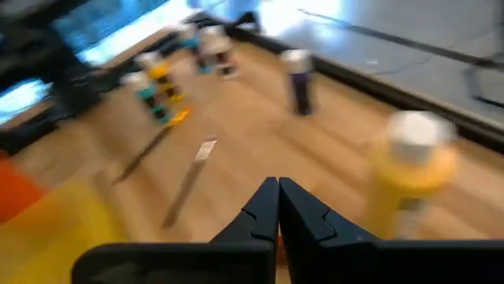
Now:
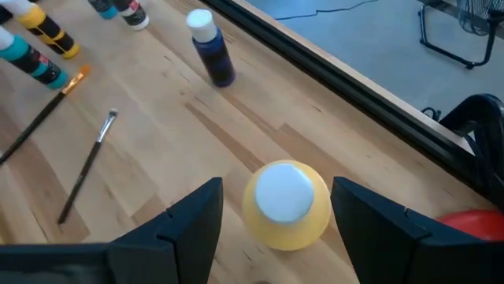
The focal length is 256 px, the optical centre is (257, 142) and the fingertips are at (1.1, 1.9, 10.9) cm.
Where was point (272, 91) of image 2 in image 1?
[350, 116]
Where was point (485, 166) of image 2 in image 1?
out of view
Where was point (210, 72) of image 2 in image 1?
[297, 102]
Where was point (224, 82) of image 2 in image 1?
[307, 111]
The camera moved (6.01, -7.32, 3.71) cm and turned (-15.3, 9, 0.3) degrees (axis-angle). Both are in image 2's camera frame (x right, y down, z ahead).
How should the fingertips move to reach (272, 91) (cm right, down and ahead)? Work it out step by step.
Same point in image 1: (350, 116)
Lens distortion: small
With the camera's turn undone = (350, 116) rotated by (15.3, -9, -0.3) degrees = (311, 46)
Parallax in y = 46 - 91 = -45 px
Pixels from centre = 46 - 142 = -96 px
Depth = (focal length * move down - pixels from centre * move ahead) / parallax = (256 * (-7.32) - (-96) * 3.71) / (-45) = (-1873.92 - (-356.16)) / (-45) = -1517.76 / (-45) = 33.7 cm
Right of the camera ≈ 2.1 cm
Down from the camera ≈ -6.8 cm
Offset = (right, down, depth) - fingertips = (2.1, -6.8, 33.7) - (1.1, 1.9, 10.9) = (1.0, -8.7, 22.8) cm
If I closed now, would that point be between the fingertips? no
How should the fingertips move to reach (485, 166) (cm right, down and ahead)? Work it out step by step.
Same point in image 1: out of view, so can't triangulate
Estimated depth ≈ 24.3 cm
Right of the camera ≈ 22.0 cm
Down from the camera ≈ 2.3 cm
Offset = (right, down, depth) - fingertips = (22.0, 2.3, 24.3) - (1.1, 1.9, 10.9) = (20.9, 0.4, 13.4) cm
If I closed now, would that point be between the fingertips? no
